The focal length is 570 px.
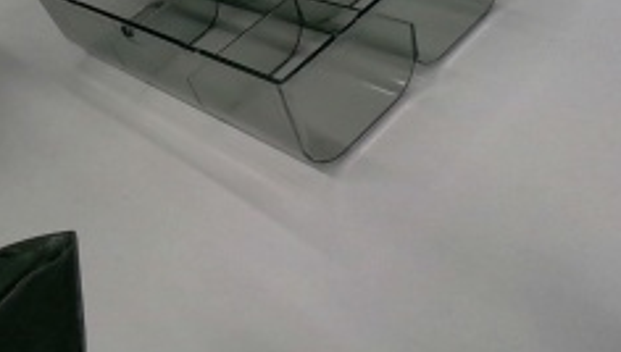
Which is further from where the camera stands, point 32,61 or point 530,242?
point 32,61

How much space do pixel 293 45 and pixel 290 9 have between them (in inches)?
0.61

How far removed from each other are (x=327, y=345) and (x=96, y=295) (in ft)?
0.284

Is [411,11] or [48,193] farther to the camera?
[48,193]

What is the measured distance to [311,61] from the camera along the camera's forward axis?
174 millimetres

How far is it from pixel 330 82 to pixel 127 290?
98 mm

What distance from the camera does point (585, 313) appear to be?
0.147 m

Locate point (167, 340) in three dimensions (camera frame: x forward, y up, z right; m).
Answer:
(0.174, -0.051, -0.045)

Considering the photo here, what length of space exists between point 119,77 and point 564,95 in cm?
20.2

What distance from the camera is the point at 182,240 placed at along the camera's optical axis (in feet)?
0.660

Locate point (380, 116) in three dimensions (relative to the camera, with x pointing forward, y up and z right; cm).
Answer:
(21.4, 2.2, 2.6)

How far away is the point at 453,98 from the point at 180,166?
0.357ft

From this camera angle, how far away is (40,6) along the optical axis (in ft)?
1.219

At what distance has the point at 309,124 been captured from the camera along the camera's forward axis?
7.31 inches

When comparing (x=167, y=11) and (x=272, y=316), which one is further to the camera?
(x=167, y=11)

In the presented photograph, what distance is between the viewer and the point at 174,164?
23.0cm

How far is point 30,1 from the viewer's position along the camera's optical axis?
38.2cm

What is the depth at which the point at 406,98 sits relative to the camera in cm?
22.1

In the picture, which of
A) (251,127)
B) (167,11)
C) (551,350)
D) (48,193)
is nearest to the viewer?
(551,350)

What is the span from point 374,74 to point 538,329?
0.324 feet

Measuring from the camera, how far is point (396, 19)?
0.645 feet

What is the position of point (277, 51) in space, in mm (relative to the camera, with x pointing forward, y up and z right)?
(260, 56, -15)

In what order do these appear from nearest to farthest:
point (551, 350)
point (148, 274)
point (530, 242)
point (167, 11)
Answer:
1. point (551, 350)
2. point (530, 242)
3. point (148, 274)
4. point (167, 11)
